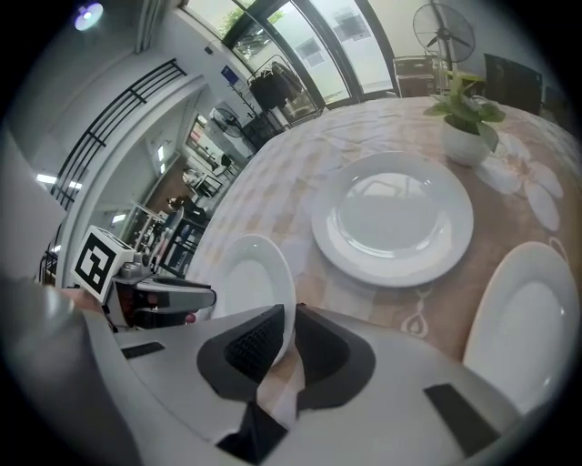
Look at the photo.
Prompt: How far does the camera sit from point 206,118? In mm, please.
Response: 2864 mm

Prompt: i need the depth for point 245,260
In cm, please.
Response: 13.8 cm

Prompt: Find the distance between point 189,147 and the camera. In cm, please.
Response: 372.3 cm

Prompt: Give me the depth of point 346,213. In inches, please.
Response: 5.4 in

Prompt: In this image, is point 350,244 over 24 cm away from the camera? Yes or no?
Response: no

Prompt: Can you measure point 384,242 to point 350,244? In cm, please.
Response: 3.0 cm

